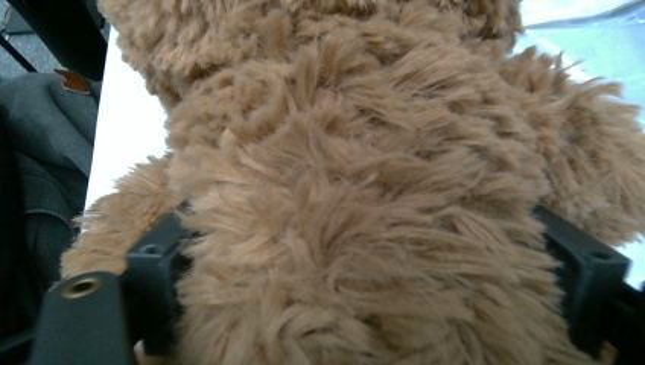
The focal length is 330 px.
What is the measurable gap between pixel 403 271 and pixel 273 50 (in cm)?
6.2

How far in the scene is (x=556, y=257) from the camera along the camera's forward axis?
70 mm

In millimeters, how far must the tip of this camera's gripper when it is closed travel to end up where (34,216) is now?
237

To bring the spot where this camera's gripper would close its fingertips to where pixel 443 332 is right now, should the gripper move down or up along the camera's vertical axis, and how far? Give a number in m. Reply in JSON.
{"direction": "down", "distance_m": 0.021}

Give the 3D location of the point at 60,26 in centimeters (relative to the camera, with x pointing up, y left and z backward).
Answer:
(17.2, 28.9, -36.2)

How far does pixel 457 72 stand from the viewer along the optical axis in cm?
7.7

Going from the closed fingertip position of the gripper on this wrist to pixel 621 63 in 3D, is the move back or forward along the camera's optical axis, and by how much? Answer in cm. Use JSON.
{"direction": "forward", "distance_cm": 7.0}

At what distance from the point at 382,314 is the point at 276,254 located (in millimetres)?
23

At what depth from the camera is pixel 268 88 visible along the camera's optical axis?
3.11 inches

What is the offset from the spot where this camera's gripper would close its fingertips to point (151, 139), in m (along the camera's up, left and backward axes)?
(0.030, 0.100, -0.063)

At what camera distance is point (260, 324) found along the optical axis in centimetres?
6.1

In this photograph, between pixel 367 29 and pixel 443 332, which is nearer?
pixel 443 332

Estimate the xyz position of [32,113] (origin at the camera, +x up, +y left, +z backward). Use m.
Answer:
(0.055, 0.231, -0.262)

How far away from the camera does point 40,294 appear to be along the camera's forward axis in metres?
0.22

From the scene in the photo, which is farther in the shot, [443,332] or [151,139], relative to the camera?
[151,139]

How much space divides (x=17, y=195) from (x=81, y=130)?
69mm

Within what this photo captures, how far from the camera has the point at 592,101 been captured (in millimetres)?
86

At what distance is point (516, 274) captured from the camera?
0.213 ft

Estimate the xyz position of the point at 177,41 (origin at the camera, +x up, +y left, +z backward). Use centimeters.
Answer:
(3.9, 4.0, -9.0)

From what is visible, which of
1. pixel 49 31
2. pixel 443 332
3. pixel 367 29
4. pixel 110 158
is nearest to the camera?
pixel 443 332

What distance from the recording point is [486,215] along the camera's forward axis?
0.229ft

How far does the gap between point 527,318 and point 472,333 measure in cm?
1.2

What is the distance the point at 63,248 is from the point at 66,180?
0.06 m

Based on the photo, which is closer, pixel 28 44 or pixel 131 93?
pixel 131 93

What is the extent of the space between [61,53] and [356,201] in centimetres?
47.8

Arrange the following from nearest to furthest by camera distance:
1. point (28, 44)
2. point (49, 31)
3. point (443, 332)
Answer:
point (443, 332)
point (49, 31)
point (28, 44)

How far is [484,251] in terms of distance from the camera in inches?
2.57
